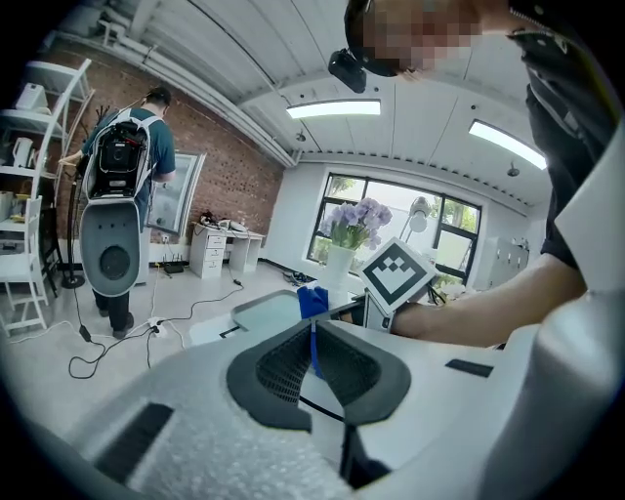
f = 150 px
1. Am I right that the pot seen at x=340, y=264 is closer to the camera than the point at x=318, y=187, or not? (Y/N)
Y
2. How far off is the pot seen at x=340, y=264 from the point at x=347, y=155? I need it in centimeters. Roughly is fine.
Straight-line distance, the point at x=347, y=155 to the pot seen at x=340, y=264: 334 centimeters.
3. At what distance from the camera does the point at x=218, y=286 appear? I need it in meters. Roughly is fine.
The depth of the point at x=218, y=286 is 1.80 meters.
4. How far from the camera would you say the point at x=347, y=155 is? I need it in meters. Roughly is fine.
The point at x=347, y=155 sits 2.85 meters from the camera.
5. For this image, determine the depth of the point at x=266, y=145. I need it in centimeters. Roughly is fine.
The point at x=266, y=145 sits 249 centimeters from the camera.
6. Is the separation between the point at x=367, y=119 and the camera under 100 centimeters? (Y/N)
N
